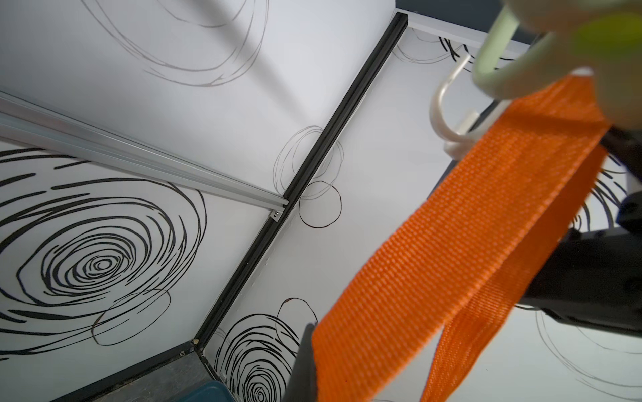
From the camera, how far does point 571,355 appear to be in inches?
14.45

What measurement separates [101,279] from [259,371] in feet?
1.337

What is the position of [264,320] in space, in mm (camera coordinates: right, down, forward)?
(-141, 283, 580)

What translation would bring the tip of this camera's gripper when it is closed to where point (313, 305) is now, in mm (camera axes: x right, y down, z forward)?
(-13, 178, 443)

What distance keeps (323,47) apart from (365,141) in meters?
0.218

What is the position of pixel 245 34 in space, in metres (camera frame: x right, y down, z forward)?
(-0.099, -0.214, 0.302)

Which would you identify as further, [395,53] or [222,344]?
[222,344]

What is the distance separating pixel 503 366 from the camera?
395 millimetres

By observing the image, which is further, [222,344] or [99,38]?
[222,344]

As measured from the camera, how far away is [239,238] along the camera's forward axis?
537 millimetres

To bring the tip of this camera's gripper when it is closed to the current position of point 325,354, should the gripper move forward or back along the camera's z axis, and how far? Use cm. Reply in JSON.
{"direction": "back", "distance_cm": 1.9}

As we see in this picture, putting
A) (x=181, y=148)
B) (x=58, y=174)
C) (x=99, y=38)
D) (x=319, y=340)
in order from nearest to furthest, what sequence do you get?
(x=319, y=340)
(x=99, y=38)
(x=58, y=174)
(x=181, y=148)

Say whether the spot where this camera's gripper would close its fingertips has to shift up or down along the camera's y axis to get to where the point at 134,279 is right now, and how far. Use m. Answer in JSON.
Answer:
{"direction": "down", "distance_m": 0.070}

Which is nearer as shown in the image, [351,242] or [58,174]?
[58,174]

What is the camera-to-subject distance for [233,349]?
599 mm

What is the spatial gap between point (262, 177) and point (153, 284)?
276 millimetres

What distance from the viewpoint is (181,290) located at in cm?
48.0

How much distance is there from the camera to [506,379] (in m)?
0.390

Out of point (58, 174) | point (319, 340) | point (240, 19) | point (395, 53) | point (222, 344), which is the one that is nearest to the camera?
point (319, 340)

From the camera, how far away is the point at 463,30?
490 mm

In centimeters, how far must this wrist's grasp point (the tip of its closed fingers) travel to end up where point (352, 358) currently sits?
2.5

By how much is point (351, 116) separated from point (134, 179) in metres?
0.473

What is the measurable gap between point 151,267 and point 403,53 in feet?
2.301

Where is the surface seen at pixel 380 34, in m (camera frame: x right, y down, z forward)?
(0.150, -0.386, 0.545)

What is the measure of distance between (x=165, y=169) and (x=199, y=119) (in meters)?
0.081

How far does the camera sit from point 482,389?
15.72 inches

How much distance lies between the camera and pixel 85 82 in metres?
0.214
